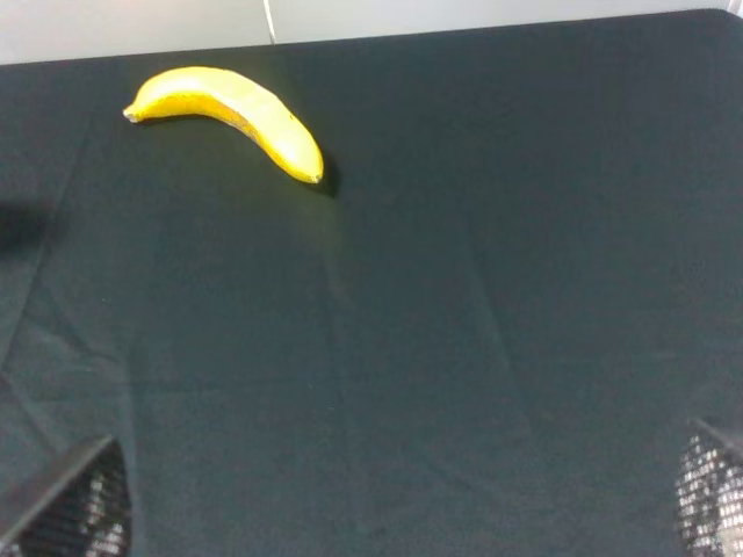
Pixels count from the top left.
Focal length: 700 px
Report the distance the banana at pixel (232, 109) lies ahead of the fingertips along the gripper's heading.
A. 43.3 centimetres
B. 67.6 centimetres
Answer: A. 43.3 centimetres
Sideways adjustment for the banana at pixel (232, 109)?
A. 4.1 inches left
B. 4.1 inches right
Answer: A. 4.1 inches left
